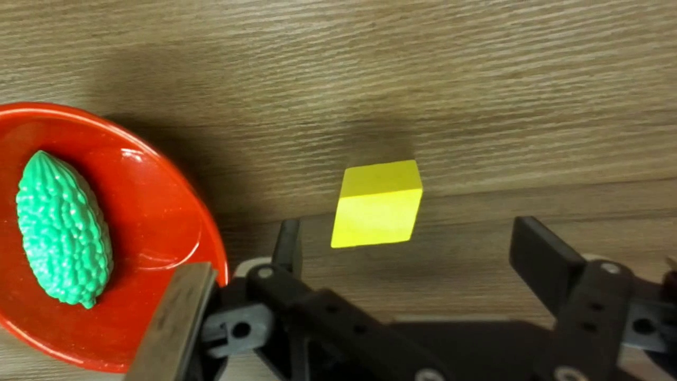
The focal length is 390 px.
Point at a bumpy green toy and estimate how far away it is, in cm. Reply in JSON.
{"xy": [63, 233], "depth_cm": 21.1}
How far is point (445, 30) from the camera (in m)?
0.184
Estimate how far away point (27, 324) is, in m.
0.227
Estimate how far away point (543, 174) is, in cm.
20.7
